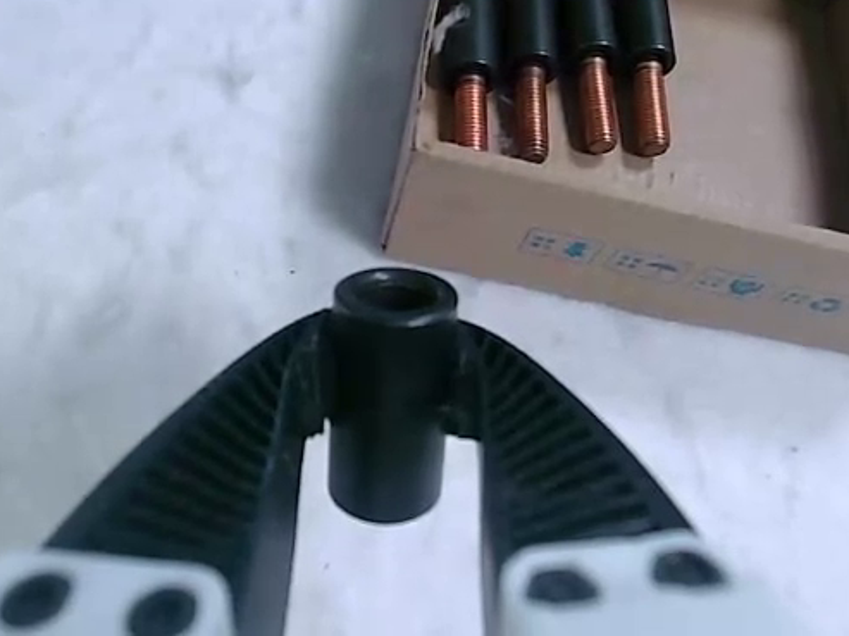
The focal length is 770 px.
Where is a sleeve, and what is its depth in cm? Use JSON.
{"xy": [391, 412], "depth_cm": 12.4}
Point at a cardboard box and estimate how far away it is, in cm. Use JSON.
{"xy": [641, 276], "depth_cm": 19.8}
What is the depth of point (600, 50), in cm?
23.8
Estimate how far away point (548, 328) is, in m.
0.209
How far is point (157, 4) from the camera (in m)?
0.243
